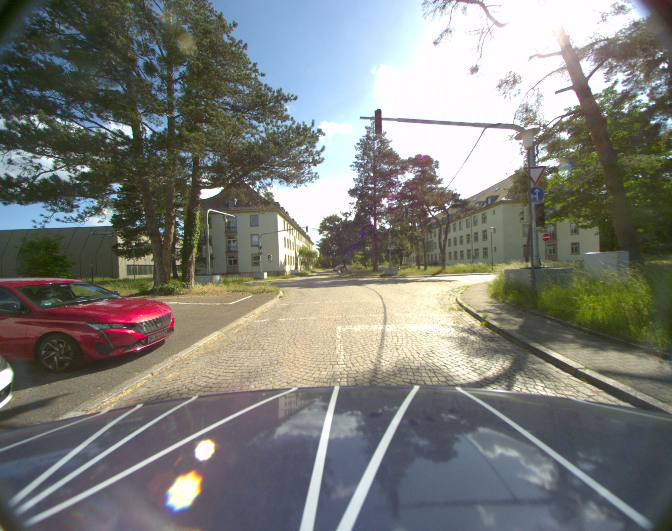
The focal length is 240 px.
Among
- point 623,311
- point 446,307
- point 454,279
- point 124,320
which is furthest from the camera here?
point 454,279

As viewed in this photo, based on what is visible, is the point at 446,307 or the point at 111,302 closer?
the point at 111,302

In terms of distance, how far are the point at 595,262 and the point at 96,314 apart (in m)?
14.5

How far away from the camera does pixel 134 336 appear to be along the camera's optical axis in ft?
13.6

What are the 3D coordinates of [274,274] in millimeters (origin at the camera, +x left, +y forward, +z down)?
(11158, 41913, 1202)

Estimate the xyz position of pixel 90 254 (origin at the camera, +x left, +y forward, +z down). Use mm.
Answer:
(43781, 41845, -2323)

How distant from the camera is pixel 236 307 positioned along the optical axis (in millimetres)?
10095

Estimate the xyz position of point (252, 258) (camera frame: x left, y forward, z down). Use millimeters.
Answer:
(15032, 41917, -1652)

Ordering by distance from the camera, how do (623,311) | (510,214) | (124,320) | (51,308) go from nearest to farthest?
1. (124,320)
2. (623,311)
3. (51,308)
4. (510,214)

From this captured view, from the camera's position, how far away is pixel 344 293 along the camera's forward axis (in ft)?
44.7

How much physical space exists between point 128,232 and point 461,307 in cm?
4059

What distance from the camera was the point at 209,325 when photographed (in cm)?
721

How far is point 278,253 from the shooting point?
137 ft

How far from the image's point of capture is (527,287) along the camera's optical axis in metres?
8.17

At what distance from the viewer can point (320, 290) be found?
15.9 m

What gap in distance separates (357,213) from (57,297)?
33.0 meters

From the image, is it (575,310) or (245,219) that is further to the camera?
(245,219)

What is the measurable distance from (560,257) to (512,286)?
46.8m

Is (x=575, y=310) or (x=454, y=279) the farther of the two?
(x=454, y=279)

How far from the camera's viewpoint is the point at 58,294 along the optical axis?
452 cm

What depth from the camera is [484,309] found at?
770 cm

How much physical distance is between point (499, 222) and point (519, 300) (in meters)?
43.8

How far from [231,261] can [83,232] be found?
25980mm
